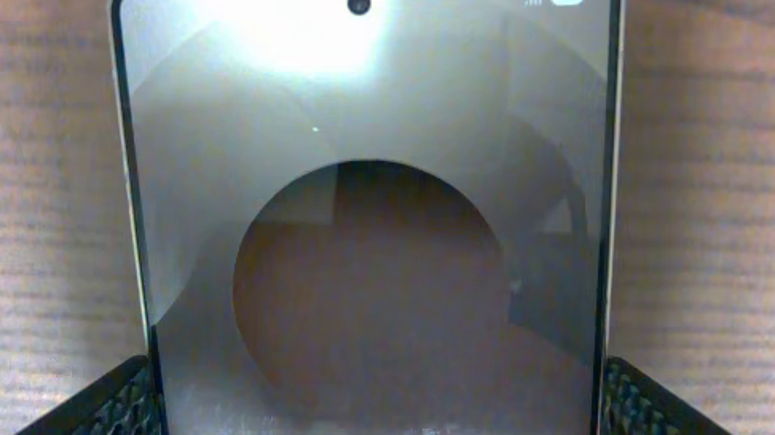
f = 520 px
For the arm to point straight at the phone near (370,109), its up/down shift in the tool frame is 2 inches up.
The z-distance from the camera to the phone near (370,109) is 3 inches.
